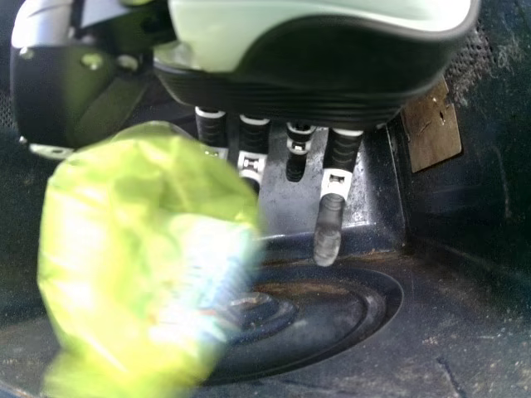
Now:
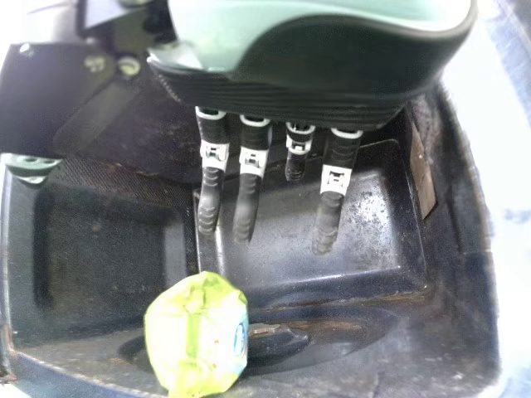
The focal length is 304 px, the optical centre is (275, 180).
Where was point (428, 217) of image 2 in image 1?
[427, 170]
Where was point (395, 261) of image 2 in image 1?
[369, 217]
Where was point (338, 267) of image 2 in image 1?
[307, 223]
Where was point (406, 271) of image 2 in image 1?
[382, 228]
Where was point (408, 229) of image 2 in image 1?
[386, 183]
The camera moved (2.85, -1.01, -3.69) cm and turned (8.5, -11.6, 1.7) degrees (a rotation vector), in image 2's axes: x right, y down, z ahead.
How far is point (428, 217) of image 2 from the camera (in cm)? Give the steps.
Match in image 1: (427, 170)
Lens distortion: too large to triangulate
Depth by eye: about 21.2 cm
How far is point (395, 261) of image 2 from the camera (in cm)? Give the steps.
Match in image 1: (369, 217)
Lens distortion: too large to triangulate
Depth by eye: about 31.6 cm
